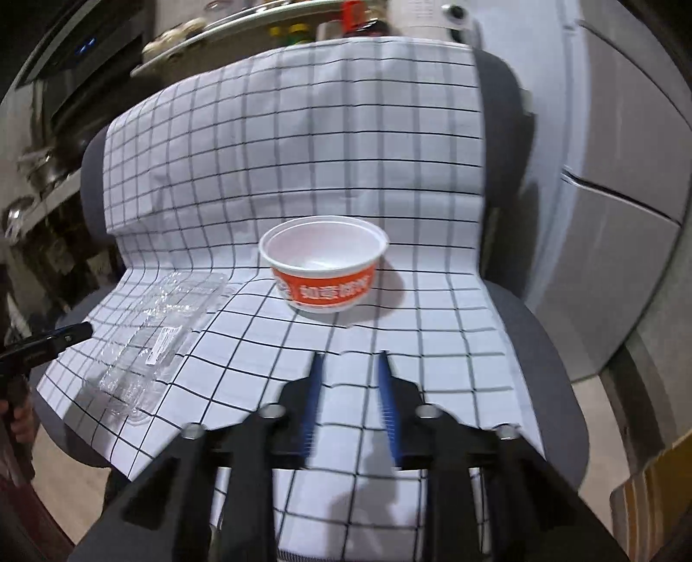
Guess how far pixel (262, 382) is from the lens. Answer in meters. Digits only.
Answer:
0.232
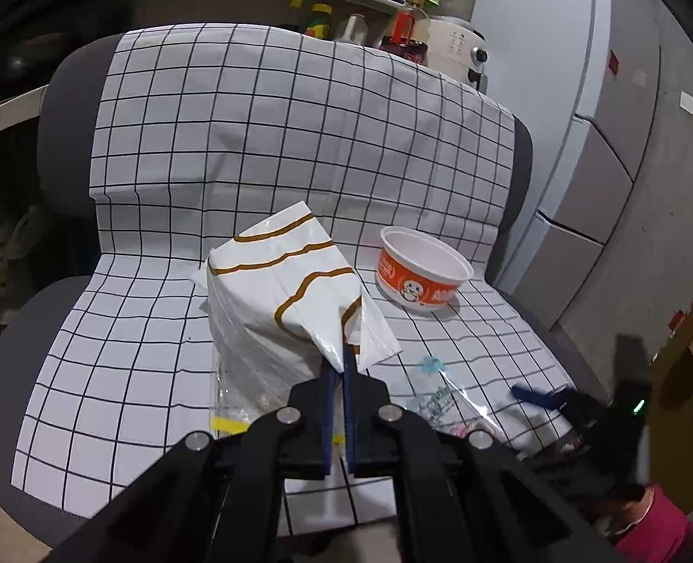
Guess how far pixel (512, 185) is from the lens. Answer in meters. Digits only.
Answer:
0.475
